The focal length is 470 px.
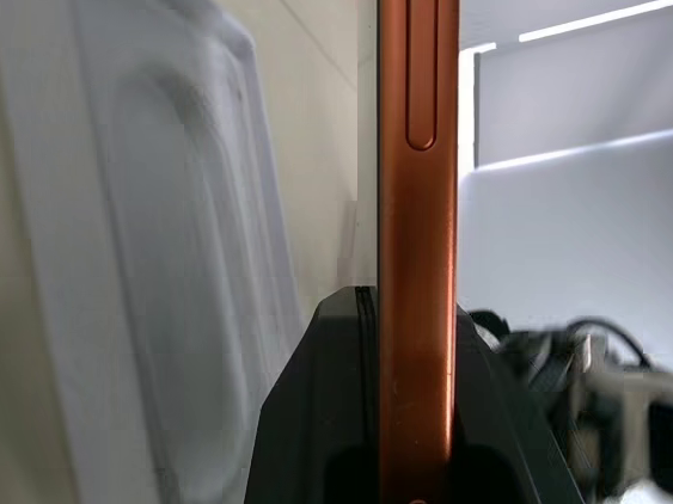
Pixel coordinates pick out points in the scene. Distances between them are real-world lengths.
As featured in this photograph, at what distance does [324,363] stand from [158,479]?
0.251 feet

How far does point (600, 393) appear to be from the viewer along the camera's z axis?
7.33 inches

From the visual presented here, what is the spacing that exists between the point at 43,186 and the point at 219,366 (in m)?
0.079

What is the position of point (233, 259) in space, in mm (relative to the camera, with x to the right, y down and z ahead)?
(-38, 3, 177)

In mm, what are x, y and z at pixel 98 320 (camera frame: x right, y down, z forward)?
(-54, 16, 106)

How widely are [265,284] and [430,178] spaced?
15.1cm

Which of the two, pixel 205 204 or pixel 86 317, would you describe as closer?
pixel 86 317

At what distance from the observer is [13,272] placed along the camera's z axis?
0.294 feet

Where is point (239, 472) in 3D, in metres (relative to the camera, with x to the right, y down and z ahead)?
(-0.032, 0.073, 0.154)

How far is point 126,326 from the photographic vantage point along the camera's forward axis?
0.374ft

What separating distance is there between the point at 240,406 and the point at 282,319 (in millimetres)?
55

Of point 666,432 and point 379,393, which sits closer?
point 379,393

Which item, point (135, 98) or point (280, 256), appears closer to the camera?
point (135, 98)

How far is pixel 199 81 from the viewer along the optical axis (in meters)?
0.172

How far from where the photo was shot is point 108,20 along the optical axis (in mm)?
127

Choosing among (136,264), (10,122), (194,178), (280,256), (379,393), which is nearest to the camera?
(379,393)

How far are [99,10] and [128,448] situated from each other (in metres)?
0.113

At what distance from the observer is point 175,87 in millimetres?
155

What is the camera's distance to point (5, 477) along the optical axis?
82 millimetres

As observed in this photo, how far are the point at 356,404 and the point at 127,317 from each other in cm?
7.9

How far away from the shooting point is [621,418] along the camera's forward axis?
0.600ft

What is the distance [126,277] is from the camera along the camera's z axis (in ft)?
0.385

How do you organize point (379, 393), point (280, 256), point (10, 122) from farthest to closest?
1. point (280, 256)
2. point (10, 122)
3. point (379, 393)
